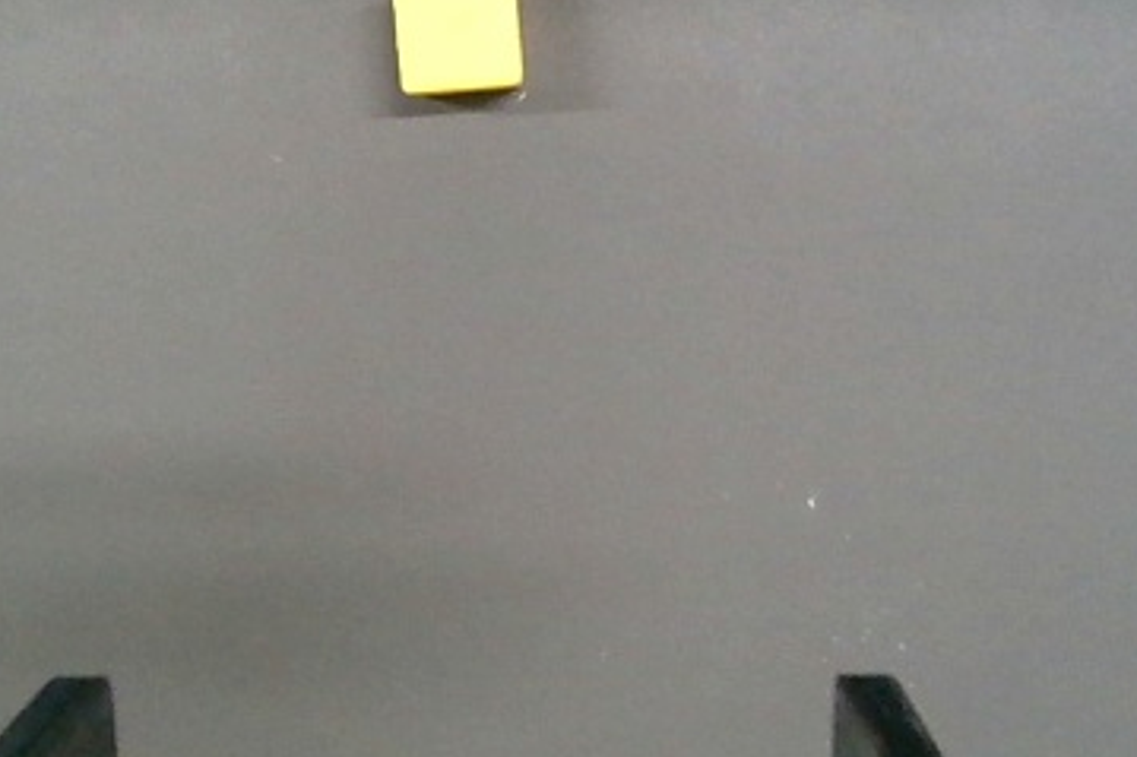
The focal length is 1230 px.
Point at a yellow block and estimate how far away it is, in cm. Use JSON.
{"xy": [454, 14], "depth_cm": 50.6}
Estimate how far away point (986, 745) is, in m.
0.598
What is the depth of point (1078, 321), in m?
0.570
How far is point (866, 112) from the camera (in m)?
0.559
